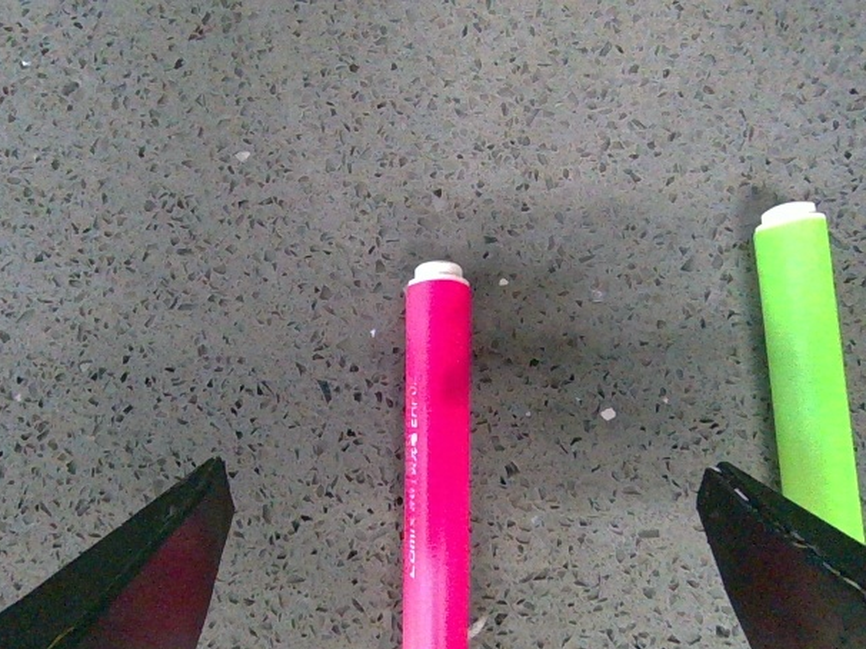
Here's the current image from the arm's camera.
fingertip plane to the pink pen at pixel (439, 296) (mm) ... 43
